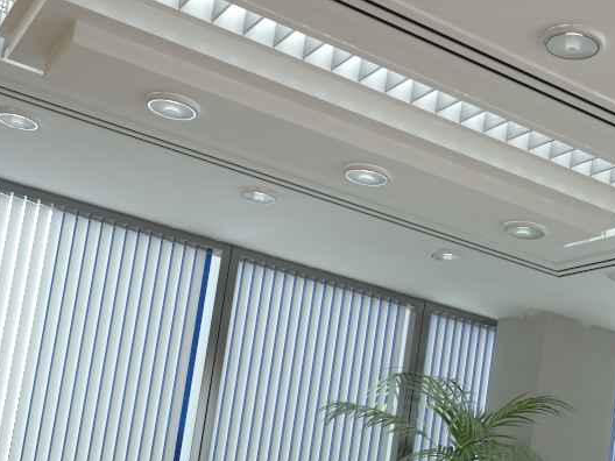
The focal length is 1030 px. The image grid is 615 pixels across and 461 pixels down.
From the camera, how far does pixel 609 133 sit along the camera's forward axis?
14.5 feet

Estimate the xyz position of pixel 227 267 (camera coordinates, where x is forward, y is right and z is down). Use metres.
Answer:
(7.20, -0.54, 0.26)

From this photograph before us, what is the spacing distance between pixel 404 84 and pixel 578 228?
1.26m

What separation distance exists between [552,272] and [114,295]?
287cm

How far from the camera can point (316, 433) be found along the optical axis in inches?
290

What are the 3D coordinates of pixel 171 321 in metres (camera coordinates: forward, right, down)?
(7.10, -0.92, 0.62)

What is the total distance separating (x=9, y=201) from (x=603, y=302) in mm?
3997

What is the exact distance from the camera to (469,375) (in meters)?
8.12

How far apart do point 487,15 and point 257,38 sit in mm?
965

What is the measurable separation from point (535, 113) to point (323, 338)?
11.5 ft

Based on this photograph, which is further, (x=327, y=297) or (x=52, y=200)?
(x=327, y=297)

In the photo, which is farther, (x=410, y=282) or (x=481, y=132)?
(x=410, y=282)

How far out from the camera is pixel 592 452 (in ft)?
24.9

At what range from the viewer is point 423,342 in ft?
25.7

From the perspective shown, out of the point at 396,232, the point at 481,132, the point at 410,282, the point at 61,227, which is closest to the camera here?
the point at 481,132

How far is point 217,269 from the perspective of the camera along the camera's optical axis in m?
7.20

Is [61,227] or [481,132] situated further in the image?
[61,227]

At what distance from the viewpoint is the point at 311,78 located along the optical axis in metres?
4.38

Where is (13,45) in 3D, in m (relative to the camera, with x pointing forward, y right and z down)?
(4.47, -1.17, -0.72)

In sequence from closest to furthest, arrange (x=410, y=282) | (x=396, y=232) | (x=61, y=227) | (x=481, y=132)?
(x=481, y=132)
(x=396, y=232)
(x=61, y=227)
(x=410, y=282)

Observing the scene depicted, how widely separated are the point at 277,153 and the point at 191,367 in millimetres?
2685

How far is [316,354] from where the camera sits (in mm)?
7559

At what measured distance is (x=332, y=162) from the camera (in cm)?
482
